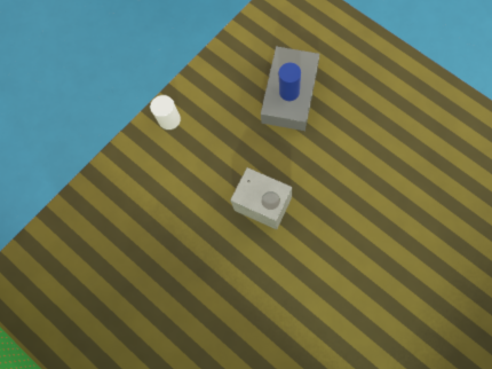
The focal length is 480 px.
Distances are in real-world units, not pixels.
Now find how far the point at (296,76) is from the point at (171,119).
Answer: 8.4 in
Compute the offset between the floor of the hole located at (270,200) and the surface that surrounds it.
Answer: 0.3 in
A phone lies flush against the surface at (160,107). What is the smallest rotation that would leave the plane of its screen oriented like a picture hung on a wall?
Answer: 90 deg
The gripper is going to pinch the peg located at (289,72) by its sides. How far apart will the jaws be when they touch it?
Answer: 1.3 in
